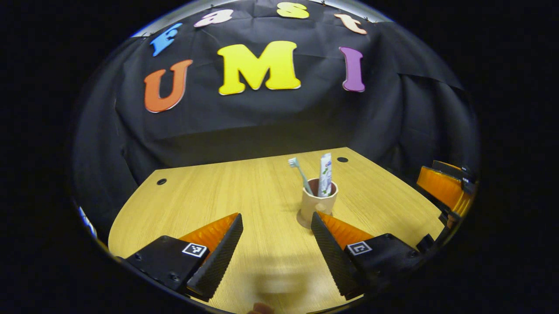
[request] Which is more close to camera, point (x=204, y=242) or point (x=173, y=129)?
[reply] Point (x=204, y=242).
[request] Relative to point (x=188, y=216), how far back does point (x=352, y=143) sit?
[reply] 36.7 cm.
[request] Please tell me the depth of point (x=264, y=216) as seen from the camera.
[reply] 31.8 cm.
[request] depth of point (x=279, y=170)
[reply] 52.6 cm.
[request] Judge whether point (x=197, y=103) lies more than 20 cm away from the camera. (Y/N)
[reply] Y.
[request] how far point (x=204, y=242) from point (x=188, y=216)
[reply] 31.0 cm.
